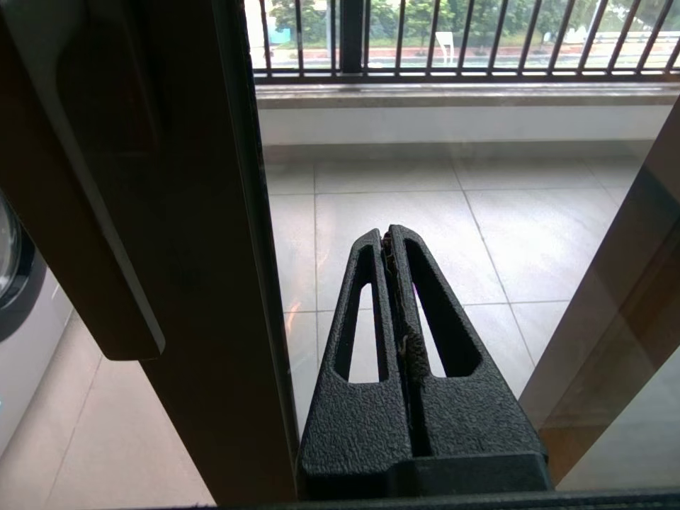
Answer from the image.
Operator: Depth reading at the surface at (287, 64)? (in m)
Robot: 1.77 m.
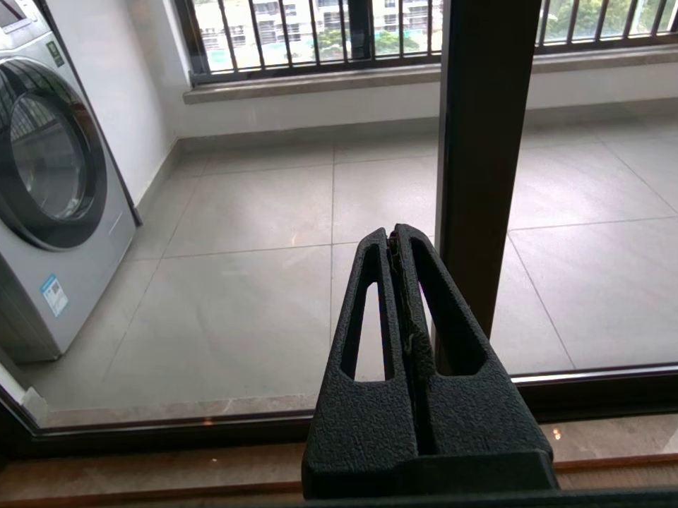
Operator: Depth reading at the surface at (44, 465)? (in m)
Robot: 0.99 m.
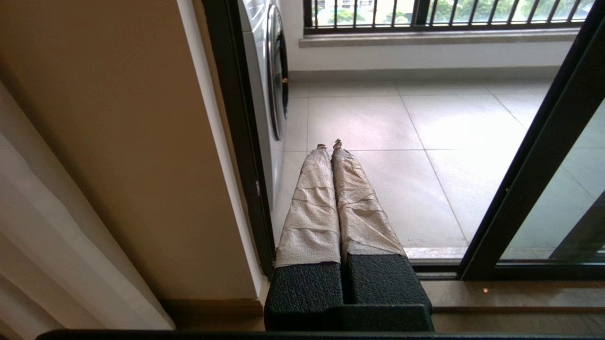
Operator: Depth reading at the surface at (440, 280)? (in m)
Robot: 1.02 m.
